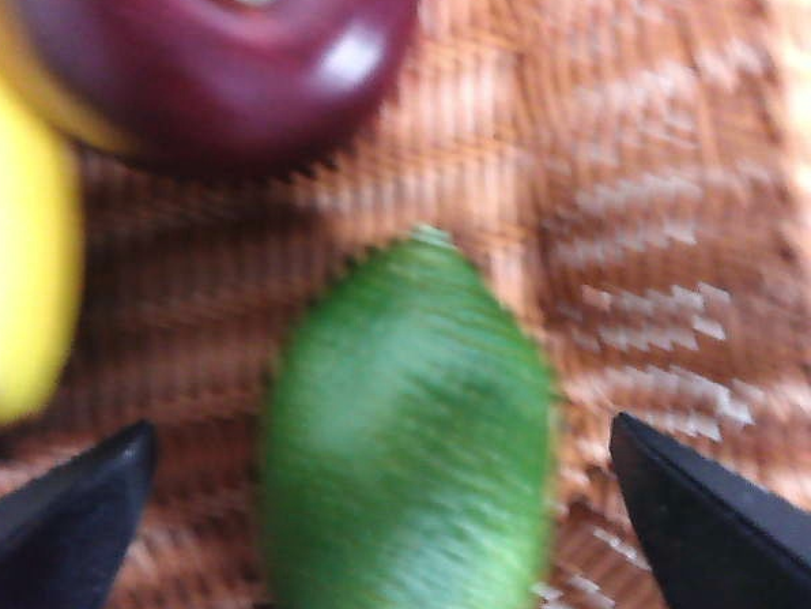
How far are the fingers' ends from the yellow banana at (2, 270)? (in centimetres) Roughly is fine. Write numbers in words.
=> Seven centimetres.
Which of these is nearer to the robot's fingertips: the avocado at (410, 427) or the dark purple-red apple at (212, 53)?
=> The avocado.
